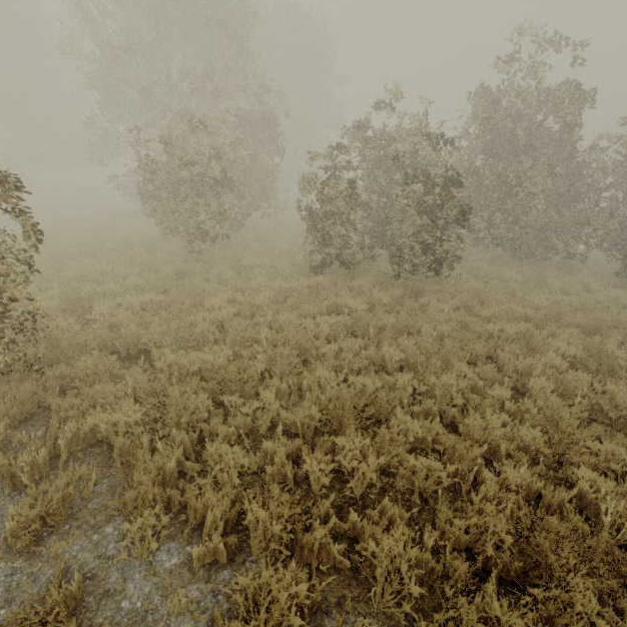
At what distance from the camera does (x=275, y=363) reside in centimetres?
570

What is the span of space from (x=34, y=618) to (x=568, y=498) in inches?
202

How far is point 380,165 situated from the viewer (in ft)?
32.2

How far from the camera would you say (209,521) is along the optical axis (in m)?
3.23

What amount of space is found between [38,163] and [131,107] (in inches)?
670

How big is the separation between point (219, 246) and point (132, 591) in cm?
1161

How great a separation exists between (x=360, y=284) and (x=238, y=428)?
6003 millimetres

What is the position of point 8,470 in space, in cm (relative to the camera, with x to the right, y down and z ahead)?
(-331, 170, 348)

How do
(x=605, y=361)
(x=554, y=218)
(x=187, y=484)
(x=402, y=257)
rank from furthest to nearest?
(x=554, y=218), (x=402, y=257), (x=605, y=361), (x=187, y=484)

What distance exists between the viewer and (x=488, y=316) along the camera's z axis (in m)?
8.19

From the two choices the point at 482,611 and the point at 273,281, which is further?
the point at 273,281

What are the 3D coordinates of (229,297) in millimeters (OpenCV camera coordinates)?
(-2132, -418, 8076)

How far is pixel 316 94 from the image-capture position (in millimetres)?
31358

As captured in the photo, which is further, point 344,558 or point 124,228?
point 124,228

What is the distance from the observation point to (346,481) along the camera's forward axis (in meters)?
4.12

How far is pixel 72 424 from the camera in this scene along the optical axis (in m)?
4.09

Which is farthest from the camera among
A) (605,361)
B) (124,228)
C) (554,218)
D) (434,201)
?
(124,228)

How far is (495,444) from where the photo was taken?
448 cm

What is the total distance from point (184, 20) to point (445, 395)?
17.8m

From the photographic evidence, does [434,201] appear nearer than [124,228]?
Yes

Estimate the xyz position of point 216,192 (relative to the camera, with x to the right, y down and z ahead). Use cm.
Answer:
(-308, -384, 1013)

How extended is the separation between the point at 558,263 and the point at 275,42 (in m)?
25.9

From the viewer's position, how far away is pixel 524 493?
3759mm
